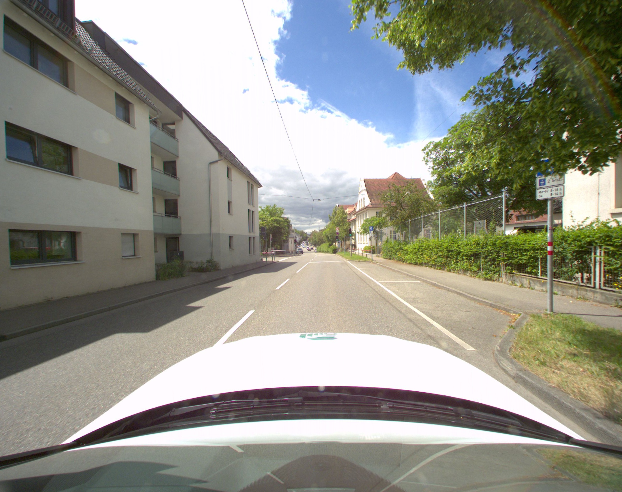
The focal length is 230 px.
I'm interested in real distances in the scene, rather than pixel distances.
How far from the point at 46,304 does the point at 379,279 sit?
11.2 meters

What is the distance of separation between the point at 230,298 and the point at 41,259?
737cm

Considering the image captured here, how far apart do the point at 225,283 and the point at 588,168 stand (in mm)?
11501

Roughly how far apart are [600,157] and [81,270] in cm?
1248

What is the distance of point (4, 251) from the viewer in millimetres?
6091

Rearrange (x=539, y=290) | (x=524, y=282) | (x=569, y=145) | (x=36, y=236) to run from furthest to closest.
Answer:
1. (x=36, y=236)
2. (x=524, y=282)
3. (x=539, y=290)
4. (x=569, y=145)

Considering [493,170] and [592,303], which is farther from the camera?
[592,303]

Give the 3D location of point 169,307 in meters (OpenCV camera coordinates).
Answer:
(-4.02, 1.72, 6.44)

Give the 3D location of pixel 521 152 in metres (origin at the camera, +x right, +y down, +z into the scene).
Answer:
(2.28, -1.01, 2.57)

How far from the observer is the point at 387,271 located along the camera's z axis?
14265 mm

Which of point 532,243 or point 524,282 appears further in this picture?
point 524,282

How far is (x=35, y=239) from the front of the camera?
7905 mm

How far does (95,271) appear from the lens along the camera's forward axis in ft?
27.8

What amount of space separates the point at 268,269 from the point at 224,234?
432 cm

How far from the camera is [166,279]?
11.5 m

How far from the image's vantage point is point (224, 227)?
1795cm

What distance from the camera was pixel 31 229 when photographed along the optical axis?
21.9 ft

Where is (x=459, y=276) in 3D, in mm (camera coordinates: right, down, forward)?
(6235, 1349, 10081)

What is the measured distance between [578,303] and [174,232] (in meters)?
20.0

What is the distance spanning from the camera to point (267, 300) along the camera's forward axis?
6.73 m

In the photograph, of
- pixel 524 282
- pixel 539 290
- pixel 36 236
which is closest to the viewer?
pixel 539 290

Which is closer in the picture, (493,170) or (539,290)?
(493,170)

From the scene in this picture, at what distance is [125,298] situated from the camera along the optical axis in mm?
7449
